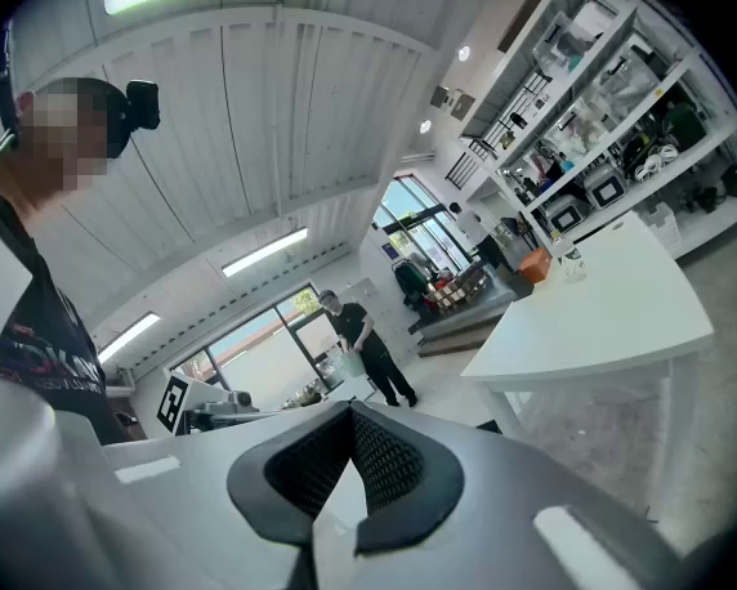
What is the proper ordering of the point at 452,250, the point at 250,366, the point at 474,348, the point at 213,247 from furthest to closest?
the point at 452,250
the point at 250,366
the point at 474,348
the point at 213,247

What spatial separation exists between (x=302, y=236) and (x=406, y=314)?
9.388 ft

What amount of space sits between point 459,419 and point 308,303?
11.609 feet

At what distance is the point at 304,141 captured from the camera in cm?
163.3

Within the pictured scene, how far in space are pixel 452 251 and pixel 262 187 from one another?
5.822 meters

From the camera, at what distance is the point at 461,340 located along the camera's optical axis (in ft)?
8.362

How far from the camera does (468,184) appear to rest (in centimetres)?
668.5

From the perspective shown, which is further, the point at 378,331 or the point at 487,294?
the point at 378,331

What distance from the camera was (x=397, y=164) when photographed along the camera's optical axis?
2601 mm

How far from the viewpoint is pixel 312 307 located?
13.438 ft

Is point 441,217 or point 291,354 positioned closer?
point 291,354

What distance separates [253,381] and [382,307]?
2.942 meters

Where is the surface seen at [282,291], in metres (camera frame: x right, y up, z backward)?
(-1.711, 0.073, -3.675)

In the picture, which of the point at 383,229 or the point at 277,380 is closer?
the point at 277,380

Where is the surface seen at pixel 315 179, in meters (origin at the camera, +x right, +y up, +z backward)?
(-0.652, 1.467, -2.216)

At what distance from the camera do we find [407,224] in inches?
231.92

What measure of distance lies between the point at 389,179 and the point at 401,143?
64.7 centimetres

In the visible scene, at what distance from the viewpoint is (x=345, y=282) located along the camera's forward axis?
424.6 centimetres

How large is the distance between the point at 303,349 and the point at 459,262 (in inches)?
208.02

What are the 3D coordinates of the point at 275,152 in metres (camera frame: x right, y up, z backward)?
(-0.762, 1.217, -1.337)

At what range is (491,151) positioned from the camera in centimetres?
159.4

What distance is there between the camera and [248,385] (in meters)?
3.123

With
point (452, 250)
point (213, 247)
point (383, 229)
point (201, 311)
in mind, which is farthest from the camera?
point (452, 250)
